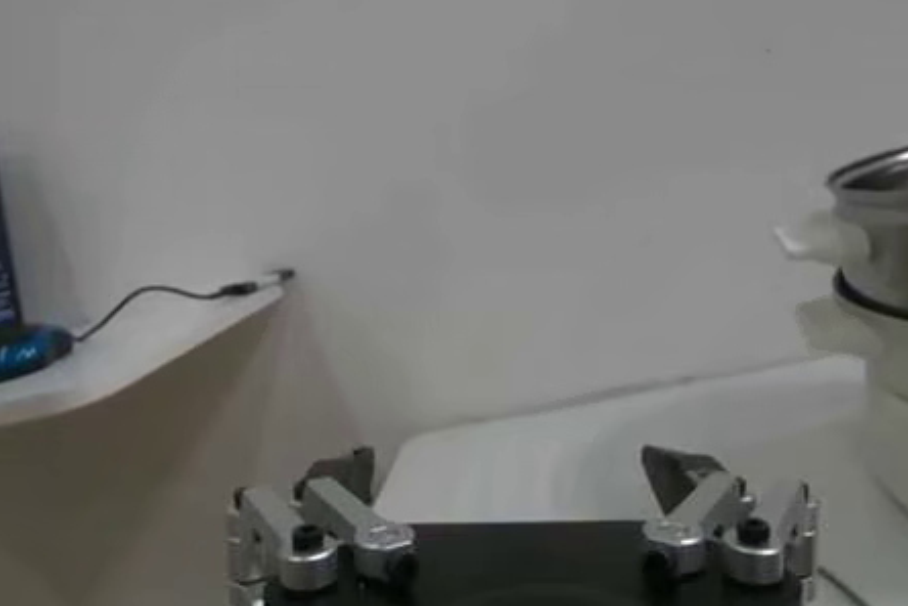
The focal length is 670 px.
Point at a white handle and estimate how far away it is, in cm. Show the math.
Pixel: (825, 240)
Opposite edges: (778, 238), (868, 238)
Span in the image = 868 - 778 = 90 px
Real span: about 5.5 cm
Depth = focal length * real span / span in the image = 670 * 5.5 / 90 = 40.9 cm
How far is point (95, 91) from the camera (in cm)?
75.9
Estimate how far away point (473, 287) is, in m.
0.75
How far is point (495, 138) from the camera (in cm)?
71.0
